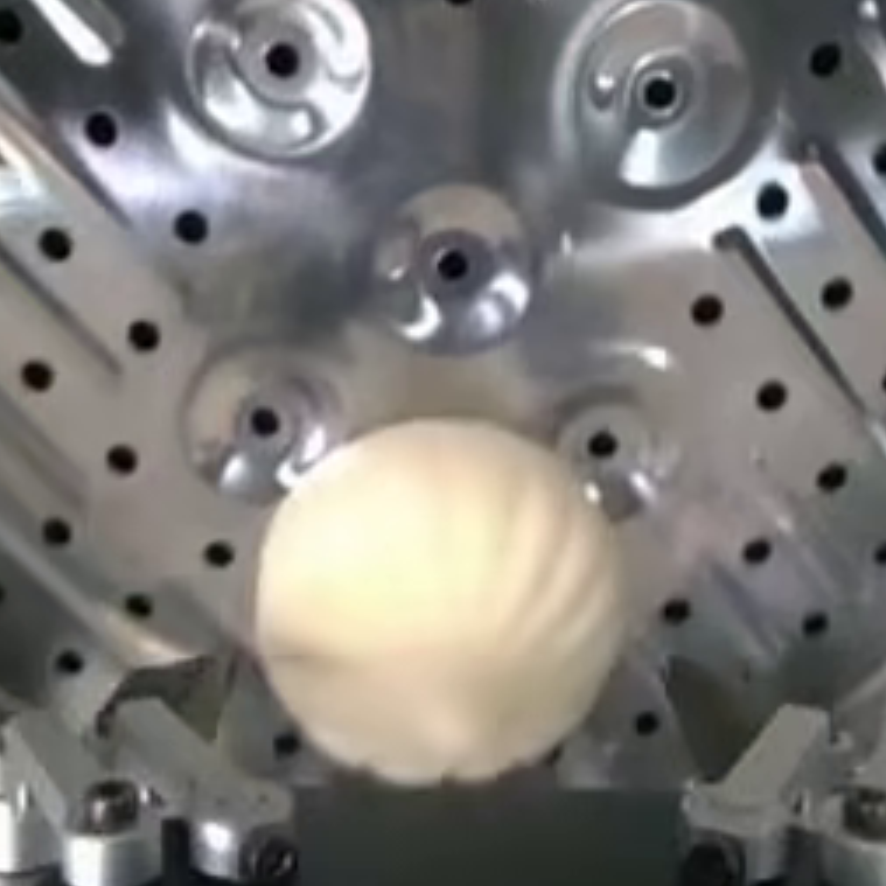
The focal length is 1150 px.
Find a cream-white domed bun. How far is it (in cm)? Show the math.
Position in the image: (443, 614)
Edge pixels: (257, 602), (618, 602)
Size in the image = 618 - 257 = 361 px
Real size ≈ 7.2 cm
Depth = focal length × real size / size in the image = 1150 × 7.2 / 361 = 22.9 cm
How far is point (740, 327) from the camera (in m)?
0.239
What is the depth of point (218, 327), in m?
0.233
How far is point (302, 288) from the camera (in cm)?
23.1
